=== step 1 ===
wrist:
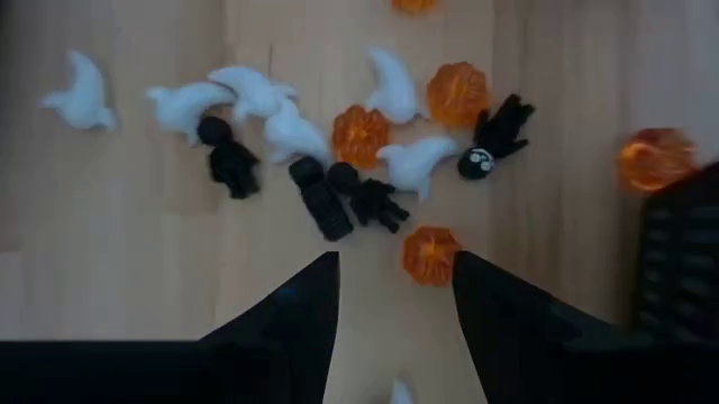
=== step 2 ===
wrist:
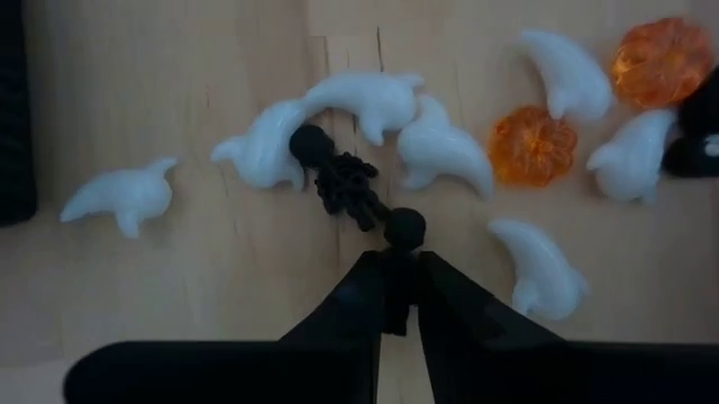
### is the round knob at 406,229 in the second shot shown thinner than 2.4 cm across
Yes.

